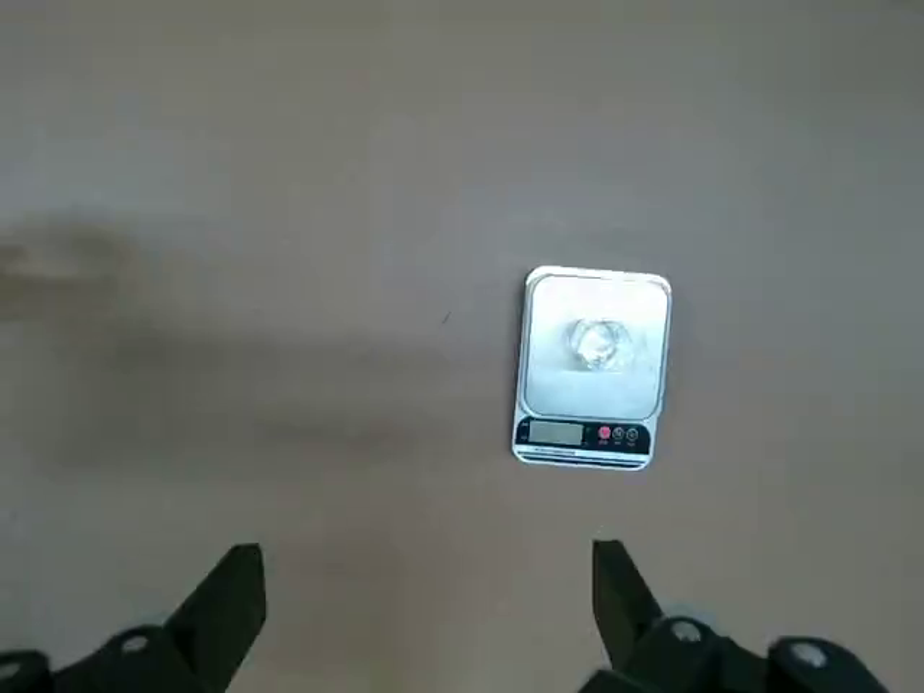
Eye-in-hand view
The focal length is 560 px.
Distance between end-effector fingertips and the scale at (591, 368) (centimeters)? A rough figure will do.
The fingertips are 42 cm from the scale at (591, 368).
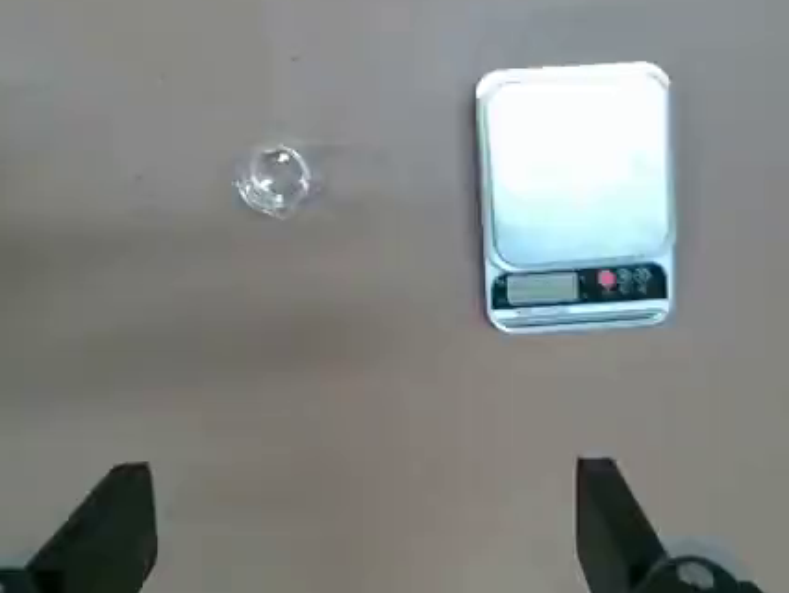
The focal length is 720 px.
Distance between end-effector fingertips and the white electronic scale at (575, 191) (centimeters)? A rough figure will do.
The fingertips are 41 cm from the white electronic scale at (575, 191).
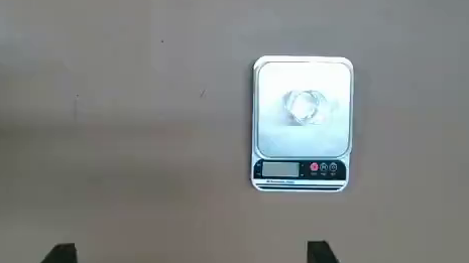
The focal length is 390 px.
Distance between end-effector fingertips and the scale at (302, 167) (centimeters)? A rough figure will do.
The fingertips are 45 cm from the scale at (302, 167).
